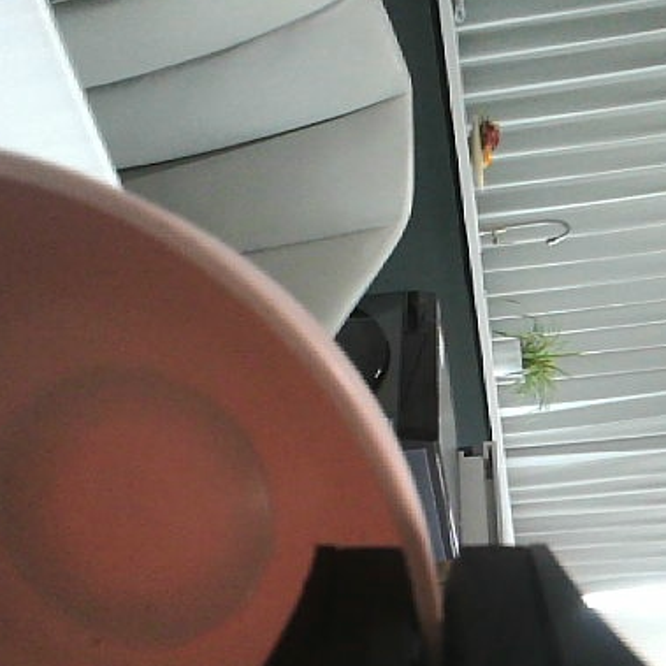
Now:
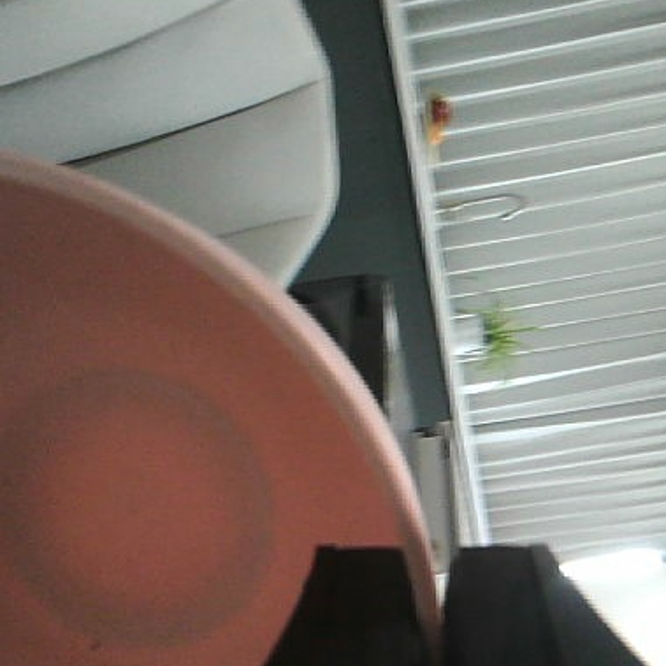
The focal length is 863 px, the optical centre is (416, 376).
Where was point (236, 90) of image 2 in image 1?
[325, 99]
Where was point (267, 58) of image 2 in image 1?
[359, 69]
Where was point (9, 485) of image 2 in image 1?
moved
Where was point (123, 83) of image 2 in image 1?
[219, 87]
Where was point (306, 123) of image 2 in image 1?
[390, 134]
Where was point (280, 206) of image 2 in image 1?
[359, 215]
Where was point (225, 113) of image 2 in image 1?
[313, 121]
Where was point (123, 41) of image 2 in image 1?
[224, 46]
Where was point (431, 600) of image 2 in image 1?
on the gripper
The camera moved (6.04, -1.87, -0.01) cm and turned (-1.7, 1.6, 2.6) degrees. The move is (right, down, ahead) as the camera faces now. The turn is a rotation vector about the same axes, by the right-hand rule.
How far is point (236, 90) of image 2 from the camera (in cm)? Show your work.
In image 1: (325, 99)
Lens distortion: small
Without the rotation = (325, 99) rotated by (1.7, -1.6, -2.6) degrees = (286, 74)
Parallax in x = 286 - 236 = 50 px
Pixels from centre = 286 - 416 = -130 px
Depth = (focal length · move right - pixels from centre · move ahead) / parallax = (863 · 6.04 - (-130) · (-0.01)) / 50 = (5212.52 - 1.3) / 50 = 5211.22 / 50 = 104.2 cm
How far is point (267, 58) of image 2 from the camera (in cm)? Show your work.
In image 1: (359, 69)
Lens distortion: small
Without the rotation = (359, 69) rotated by (1.7, -1.6, -2.6) degrees = (319, 43)
Parallax in x = 319 - 267 = 52 px
Pixels from centre = 319 - 416 = -97 px
Depth = (focal length · move right - pixels from centre · move ahead) / parallax = (863 · 6.04 - (-97) · (-0.01)) / 52 = (5212.52 - 0.97) / 52 = 5211.55 / 52 = 100.2 cm
